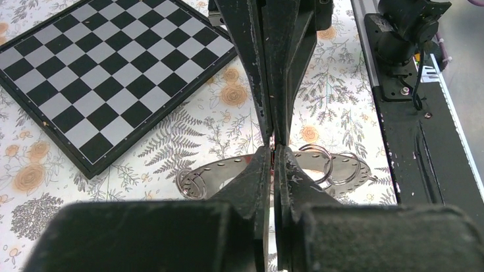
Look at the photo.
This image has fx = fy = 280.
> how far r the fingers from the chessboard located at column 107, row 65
Approx. 442 mm.
